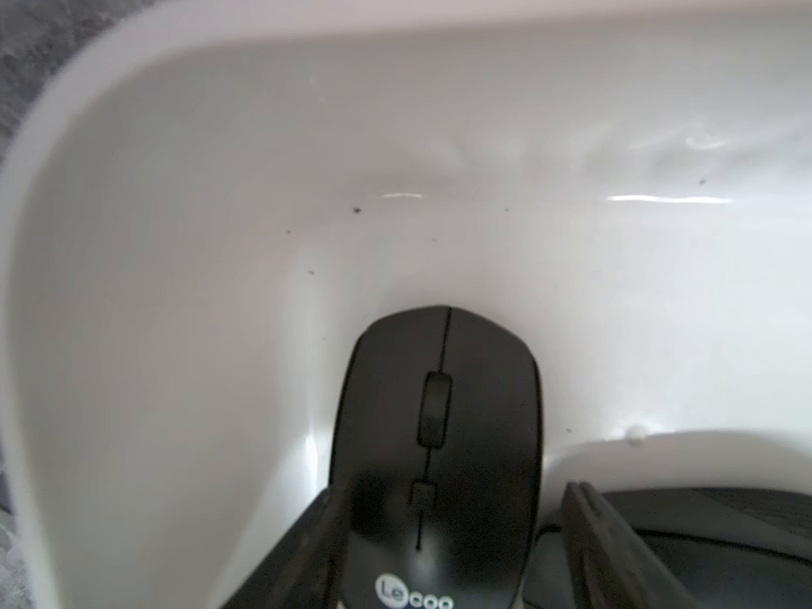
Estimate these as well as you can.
- Depth estimate for the black mouse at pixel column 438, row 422, please.
- around 9 centimetres
- What planar nudge makes the fingers point straight at the black mouse?
- left: 0 centimetres, up: 2 centimetres
